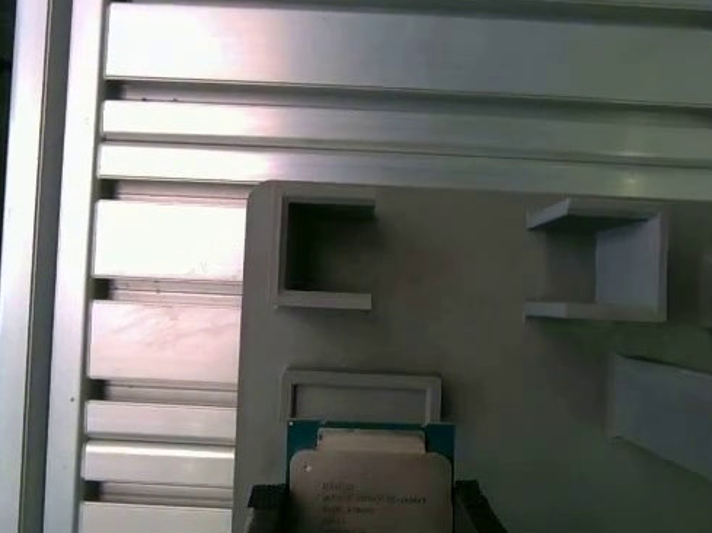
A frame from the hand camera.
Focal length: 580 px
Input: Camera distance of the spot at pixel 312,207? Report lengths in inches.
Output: 7.6 inches
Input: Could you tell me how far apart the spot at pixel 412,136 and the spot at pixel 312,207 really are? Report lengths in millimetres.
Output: 63 millimetres
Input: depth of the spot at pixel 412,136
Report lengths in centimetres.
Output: 23.3 centimetres
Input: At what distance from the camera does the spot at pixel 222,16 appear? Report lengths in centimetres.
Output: 23.1 centimetres
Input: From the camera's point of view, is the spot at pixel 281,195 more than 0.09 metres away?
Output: Yes
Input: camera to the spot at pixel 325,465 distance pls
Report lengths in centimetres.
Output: 14.9 centimetres
